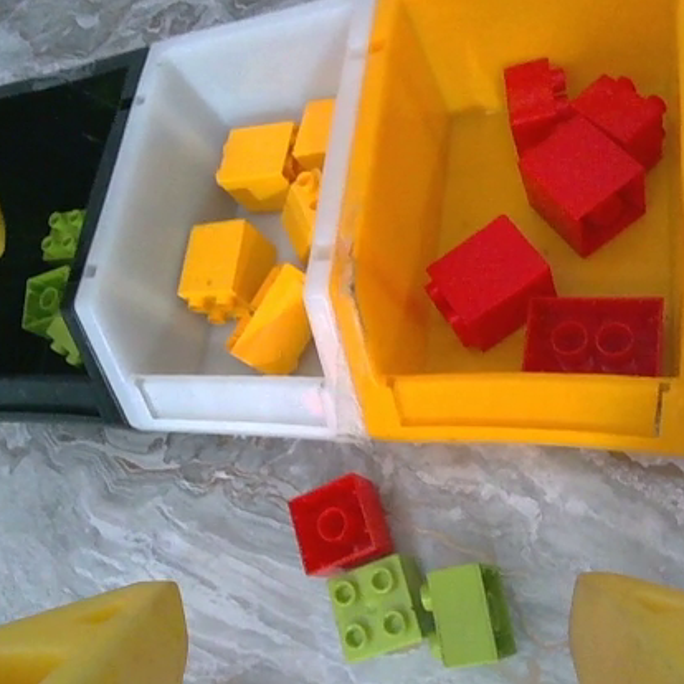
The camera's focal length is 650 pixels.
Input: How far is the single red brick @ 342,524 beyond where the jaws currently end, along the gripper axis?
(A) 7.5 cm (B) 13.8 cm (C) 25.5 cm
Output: B
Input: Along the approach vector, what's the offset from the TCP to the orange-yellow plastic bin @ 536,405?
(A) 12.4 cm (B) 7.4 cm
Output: A
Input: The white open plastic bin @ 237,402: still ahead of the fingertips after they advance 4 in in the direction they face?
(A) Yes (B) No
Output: A
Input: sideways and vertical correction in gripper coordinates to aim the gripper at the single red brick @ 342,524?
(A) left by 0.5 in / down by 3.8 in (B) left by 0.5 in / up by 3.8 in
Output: A
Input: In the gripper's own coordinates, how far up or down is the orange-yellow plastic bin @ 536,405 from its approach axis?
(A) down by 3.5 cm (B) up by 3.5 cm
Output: A
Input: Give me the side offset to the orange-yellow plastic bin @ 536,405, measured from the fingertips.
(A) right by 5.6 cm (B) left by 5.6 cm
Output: A
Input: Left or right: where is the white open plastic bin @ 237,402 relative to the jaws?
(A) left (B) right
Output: A
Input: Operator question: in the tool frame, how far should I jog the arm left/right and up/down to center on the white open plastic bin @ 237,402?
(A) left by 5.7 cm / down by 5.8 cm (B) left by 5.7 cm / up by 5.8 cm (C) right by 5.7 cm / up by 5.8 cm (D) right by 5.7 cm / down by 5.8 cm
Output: A
